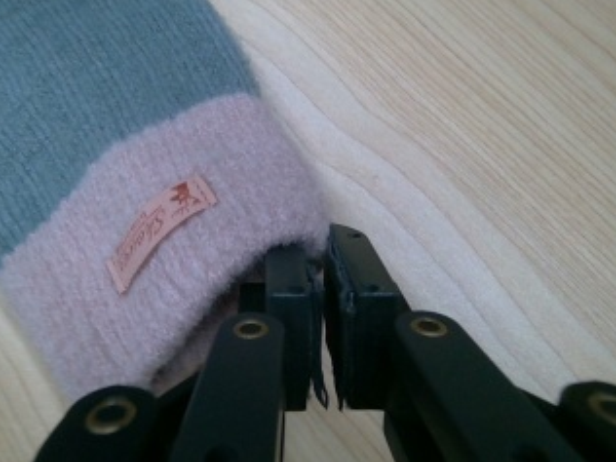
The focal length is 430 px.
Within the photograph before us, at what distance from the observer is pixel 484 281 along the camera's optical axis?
14.5 centimetres

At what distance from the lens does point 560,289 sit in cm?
14.8

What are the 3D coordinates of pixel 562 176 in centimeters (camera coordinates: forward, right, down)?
(15.9, 9.1, -2.0)

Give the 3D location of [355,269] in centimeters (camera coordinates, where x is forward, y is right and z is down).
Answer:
(7.9, 0.9, 0.7)

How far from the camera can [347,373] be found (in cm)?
7.4

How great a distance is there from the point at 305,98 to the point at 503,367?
4.42 inches

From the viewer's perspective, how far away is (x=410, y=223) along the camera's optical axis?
5.80 inches

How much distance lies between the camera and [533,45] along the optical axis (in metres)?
0.17

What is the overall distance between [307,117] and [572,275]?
0.10m

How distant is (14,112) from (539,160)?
0.17 metres

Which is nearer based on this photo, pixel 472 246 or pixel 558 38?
pixel 472 246

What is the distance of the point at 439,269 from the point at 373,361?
0.255ft

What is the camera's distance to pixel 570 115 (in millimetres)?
166

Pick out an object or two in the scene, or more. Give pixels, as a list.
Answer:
- small orange label (160, 231)
- pink cuff (156, 279)

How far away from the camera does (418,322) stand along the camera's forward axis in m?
0.07

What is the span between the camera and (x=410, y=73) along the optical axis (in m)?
0.16

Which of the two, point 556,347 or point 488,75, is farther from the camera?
point 488,75

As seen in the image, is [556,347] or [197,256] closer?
[197,256]
